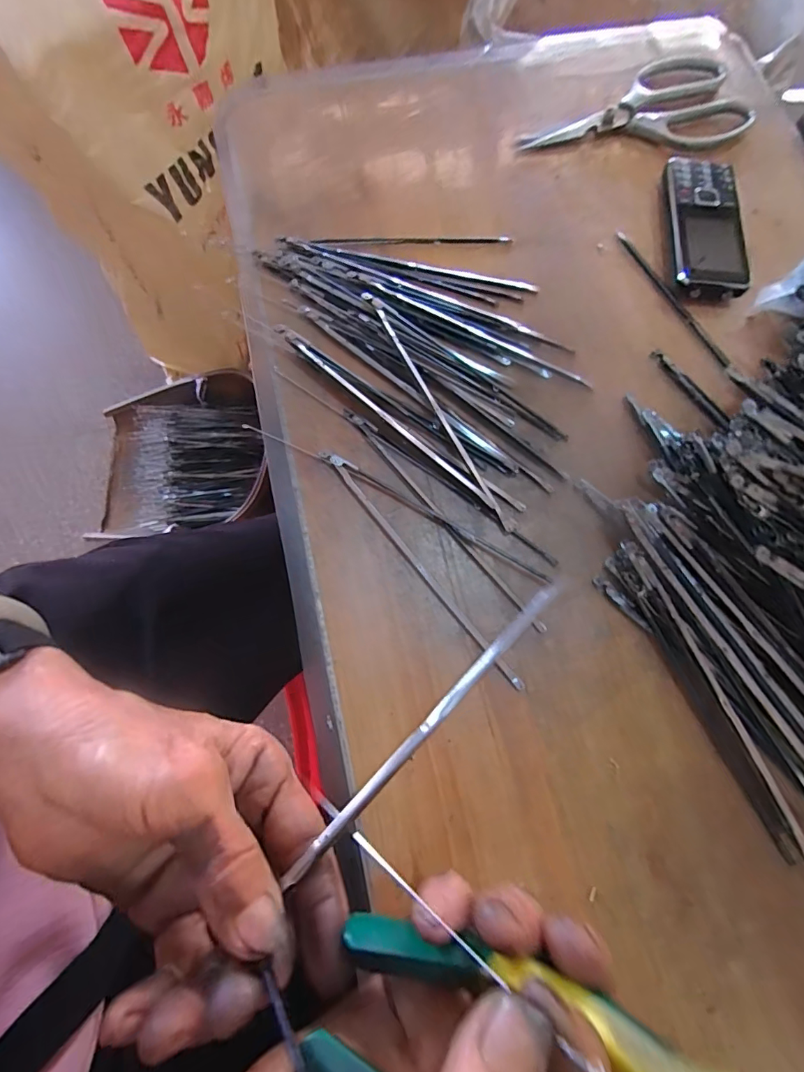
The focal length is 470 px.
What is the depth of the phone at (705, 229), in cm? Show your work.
Edge pixels: (695, 159), (709, 301)
True size parallel to the image plane ≈ 10.8 cm
Apparent size = sqrt((709 - 695)^2 + (301 - 159)^2) = 143 px
Depth = focal length * true size / apparent size = 470 * 10.8 / 143 = 35.5 cm
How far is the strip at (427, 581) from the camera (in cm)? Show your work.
Edge pixels: (330, 455), (517, 690)
True size parallel to the image plane ≈ 18.7 cm
Apparent size = sqrt((517 - 330)^2 + (690 - 455)^2) = 300 px
Depth = focal length * true size / apparent size = 470 * 18.7 / 300 = 29.3 cm
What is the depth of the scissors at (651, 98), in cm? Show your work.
Edge pixels: (517, 140), (740, 137)
True size parallel to the image plane ≈ 18.5 cm
Apparent size = sqrt((740 - 517)^2 + (140 - 137)^2) = 223 px
Depth = focal length * true size / apparent size = 470 * 18.5 / 223 = 39.0 cm
